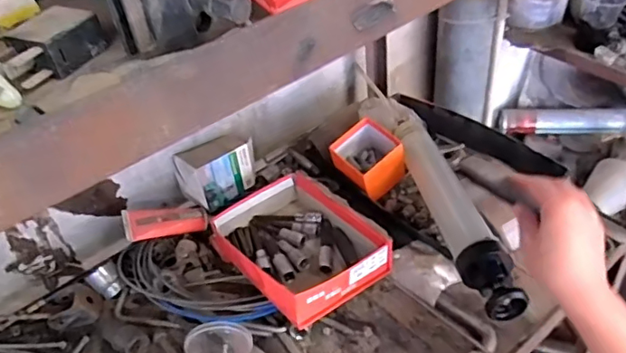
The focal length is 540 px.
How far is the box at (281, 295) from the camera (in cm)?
73.9
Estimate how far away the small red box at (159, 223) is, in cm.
81.2
